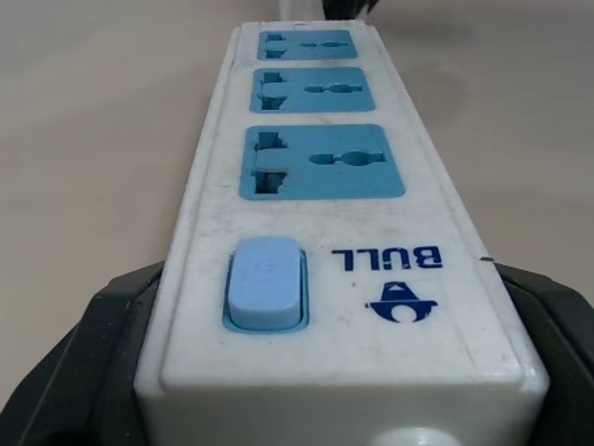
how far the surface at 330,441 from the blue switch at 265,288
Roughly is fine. 2 cm
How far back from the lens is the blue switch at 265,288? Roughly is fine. 7 cm
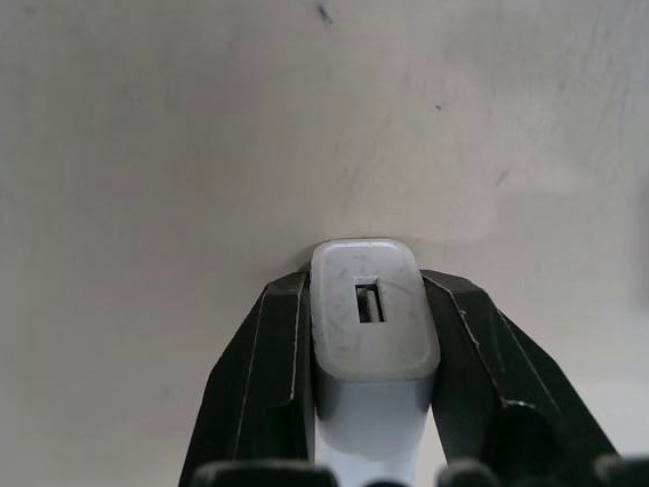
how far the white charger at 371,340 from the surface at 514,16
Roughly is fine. 6 cm
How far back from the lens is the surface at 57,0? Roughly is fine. 7 cm
